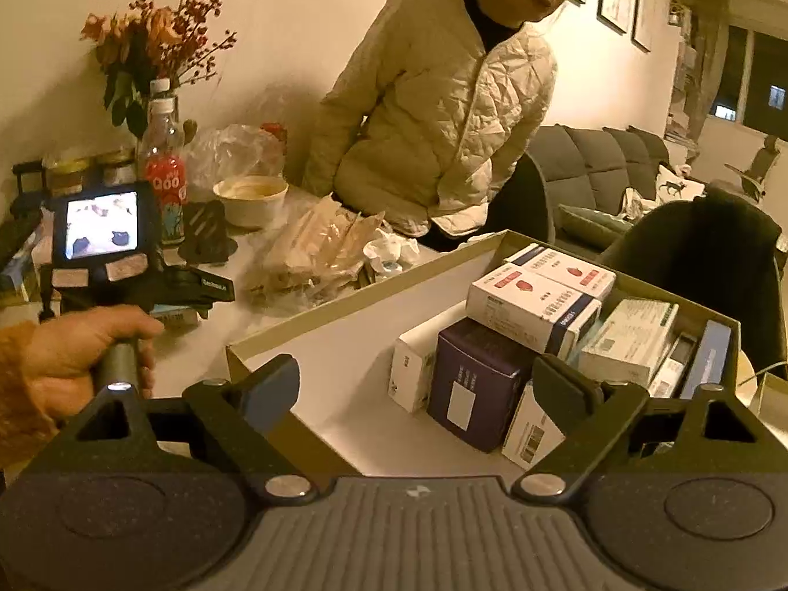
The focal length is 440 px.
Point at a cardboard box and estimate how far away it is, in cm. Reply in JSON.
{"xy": [527, 307], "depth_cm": 29.8}
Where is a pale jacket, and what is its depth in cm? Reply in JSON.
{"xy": [452, 113], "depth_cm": 71.7}
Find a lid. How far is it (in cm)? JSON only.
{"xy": [159, 105], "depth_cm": 48.6}
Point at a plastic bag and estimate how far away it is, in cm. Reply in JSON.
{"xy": [227, 152], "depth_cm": 64.1}
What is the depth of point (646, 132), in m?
2.817
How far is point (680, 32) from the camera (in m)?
2.955
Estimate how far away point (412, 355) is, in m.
0.320
